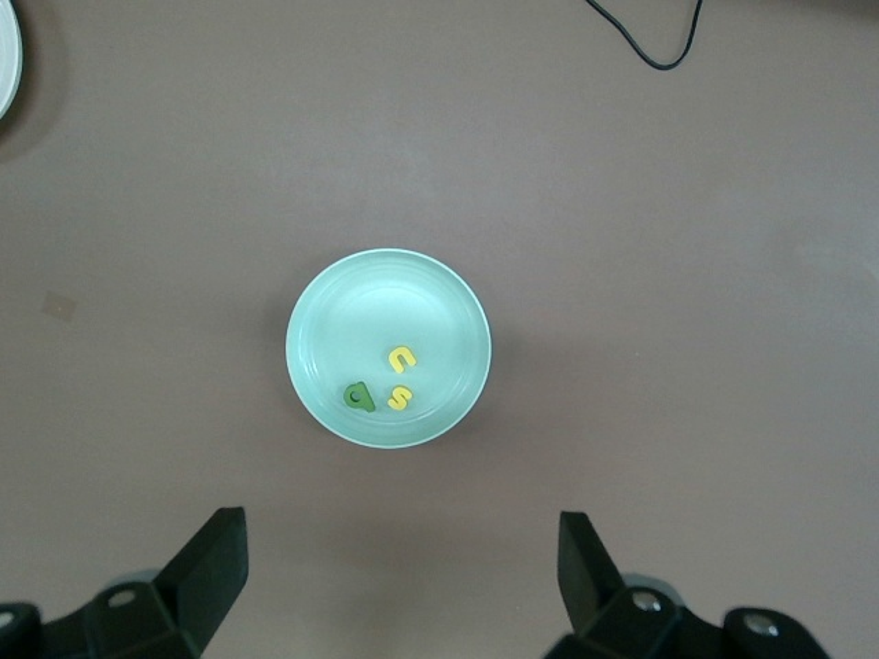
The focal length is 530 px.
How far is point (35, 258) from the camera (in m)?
0.511
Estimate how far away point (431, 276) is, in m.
0.519
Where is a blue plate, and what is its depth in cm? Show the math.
Location: (389, 339)
Endpoints: (317, 276), (460, 419)
Size in pixels = sqrt((460 - 317)^2 + (419 - 276)^2) = 202 px
True size ≈ 19.8 cm
Distance from the camera = focal length * true size / size in pixels = 530 * 19.8 / 202 = 52.0 cm
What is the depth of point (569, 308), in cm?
54.6
